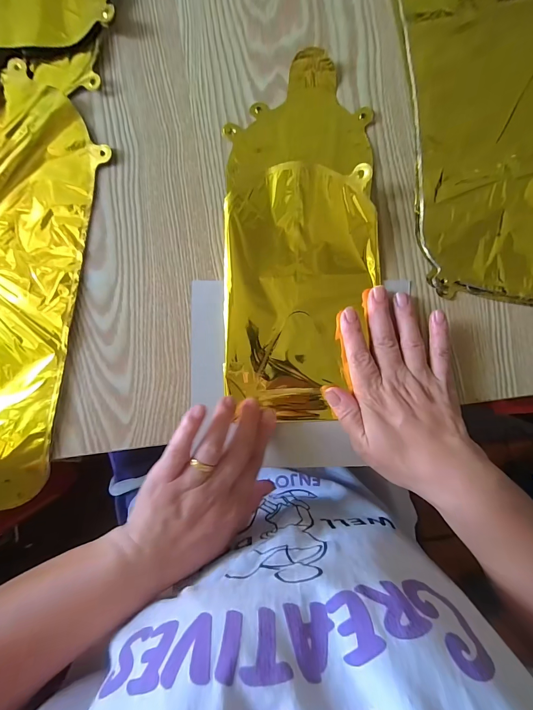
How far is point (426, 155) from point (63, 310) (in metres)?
0.344

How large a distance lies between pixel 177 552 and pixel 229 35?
434 millimetres

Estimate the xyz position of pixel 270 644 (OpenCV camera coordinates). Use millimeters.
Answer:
(2, 143, 160)

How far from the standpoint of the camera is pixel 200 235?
28.8 centimetres

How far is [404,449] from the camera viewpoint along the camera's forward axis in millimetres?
244

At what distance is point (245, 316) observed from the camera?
11.06 inches

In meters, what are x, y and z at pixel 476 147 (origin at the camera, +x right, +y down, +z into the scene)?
(0.183, -0.181, 0.282)

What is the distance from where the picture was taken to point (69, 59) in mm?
291

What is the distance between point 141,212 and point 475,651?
37.8 cm

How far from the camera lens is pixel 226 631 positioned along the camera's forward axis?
16.5cm

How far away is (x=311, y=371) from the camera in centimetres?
28.9

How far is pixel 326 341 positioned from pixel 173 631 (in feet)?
0.729

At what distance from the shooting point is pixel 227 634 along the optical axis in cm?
16.3

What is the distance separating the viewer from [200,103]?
29.0 centimetres

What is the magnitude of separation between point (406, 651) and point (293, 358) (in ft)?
0.644

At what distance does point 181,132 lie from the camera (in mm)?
290

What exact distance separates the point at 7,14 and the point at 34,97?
0.248ft

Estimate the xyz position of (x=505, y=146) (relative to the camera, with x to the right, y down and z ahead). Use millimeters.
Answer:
(207, -180, 280)
